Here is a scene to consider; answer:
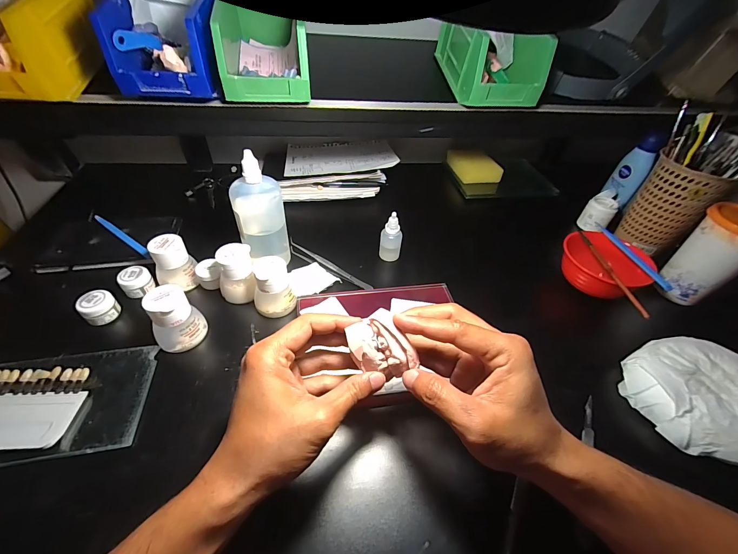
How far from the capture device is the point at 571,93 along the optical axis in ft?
1.581

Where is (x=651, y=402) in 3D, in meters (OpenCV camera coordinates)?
(0.281, 0.124, 0.314)

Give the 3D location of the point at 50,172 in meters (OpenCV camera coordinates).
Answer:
(-0.580, -0.190, 0.577)

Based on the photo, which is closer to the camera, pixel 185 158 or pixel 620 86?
pixel 620 86

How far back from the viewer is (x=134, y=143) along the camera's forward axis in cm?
61.9

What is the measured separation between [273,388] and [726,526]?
0.301m

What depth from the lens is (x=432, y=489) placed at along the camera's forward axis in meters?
0.272

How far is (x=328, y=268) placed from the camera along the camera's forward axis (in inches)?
17.29

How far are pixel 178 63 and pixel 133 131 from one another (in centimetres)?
36.7

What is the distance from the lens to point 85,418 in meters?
0.292

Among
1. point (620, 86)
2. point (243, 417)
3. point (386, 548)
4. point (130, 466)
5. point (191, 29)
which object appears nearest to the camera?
point (243, 417)

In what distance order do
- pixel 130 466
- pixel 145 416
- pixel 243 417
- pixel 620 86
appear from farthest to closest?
pixel 620 86 → pixel 145 416 → pixel 130 466 → pixel 243 417

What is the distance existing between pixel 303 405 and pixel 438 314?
0.125 metres

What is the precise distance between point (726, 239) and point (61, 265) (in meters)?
0.826

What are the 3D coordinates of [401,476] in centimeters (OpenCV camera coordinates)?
(2.8, 17.5, 27.6)

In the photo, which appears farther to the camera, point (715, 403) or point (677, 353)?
point (677, 353)

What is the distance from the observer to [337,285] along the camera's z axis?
42.9cm

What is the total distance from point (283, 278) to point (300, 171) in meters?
0.275

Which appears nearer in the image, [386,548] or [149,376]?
[386,548]

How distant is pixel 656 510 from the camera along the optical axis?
0.658 feet

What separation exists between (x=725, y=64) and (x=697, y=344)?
464mm

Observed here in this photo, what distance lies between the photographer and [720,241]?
38.0 cm

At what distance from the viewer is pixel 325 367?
0.903 ft
